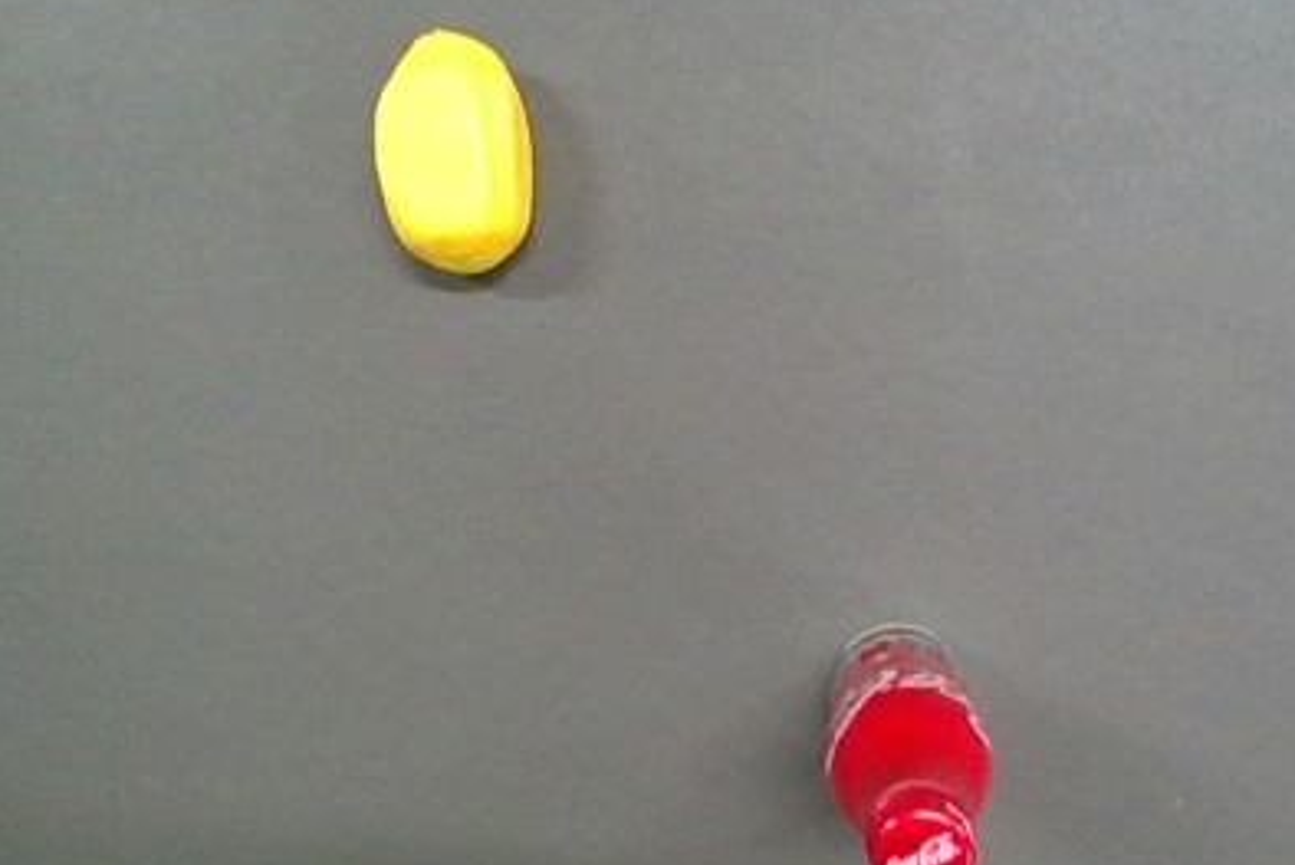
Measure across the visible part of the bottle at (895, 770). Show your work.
Real span ≈ 4.8 cm
Edge pixels: (835, 798), (981, 730)
Span in pixels = √((981 - 835)² + (798 - 730)²) = 161 px
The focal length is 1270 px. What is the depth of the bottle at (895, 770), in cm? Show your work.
Depth = focal length × real span / span in pixels = 1270 × 4.8 / 161 = 37.9 cm
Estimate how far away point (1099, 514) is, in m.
0.491
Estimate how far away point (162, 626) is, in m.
0.507
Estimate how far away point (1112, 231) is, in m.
0.474
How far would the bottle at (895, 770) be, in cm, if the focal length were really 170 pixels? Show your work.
Depth = focal length × real span / span in pixels = 170 × 4.8 / 161 = 5.1 cm
